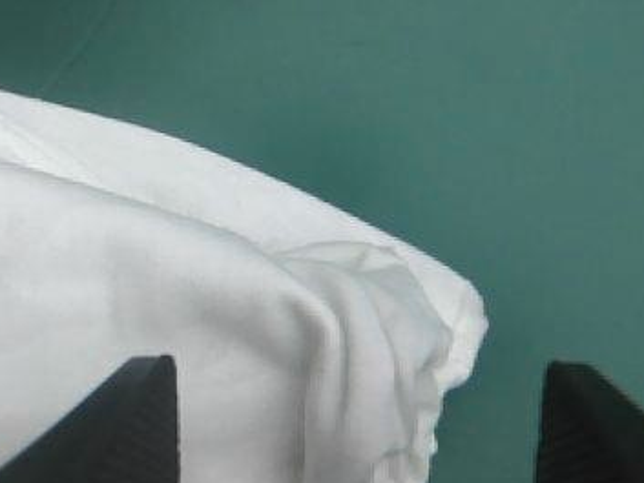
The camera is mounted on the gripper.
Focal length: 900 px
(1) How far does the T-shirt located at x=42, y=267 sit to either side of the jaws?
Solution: Left by 57 millimetres
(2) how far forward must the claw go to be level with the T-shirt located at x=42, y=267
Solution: Roughly 46 millimetres
